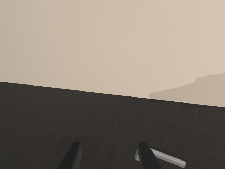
A string stretched from point column 127, row 64 to the hex key @ column 165, row 158 would measure 12.1 cm.
The range from the camera to the hex key @ column 165, row 158 is 18.4 cm.
Of point column 191, row 31 and point column 88, row 130, the camera is closer to point column 191, row 31.
Looking at point column 137, row 15 and point column 2, row 89, the camera sits closer to point column 137, row 15.
Measured from the camera, point column 110, row 1 is 14.5 cm away.
Along the camera's viewing axis, point column 146, row 32 is 14.6 cm out.
